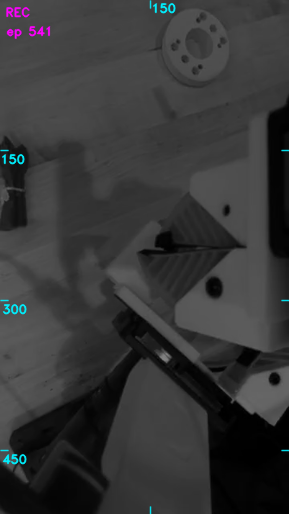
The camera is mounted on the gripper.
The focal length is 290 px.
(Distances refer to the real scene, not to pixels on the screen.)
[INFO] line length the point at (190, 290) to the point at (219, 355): 31.1 cm
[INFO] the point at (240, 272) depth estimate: 12.4 cm
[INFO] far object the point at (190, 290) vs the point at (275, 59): the point at (275, 59)
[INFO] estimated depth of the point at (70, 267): 36.7 cm
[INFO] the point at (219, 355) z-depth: 42.1 cm
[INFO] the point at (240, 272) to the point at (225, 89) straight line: 37.1 cm
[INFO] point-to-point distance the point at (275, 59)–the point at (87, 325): 45.3 cm
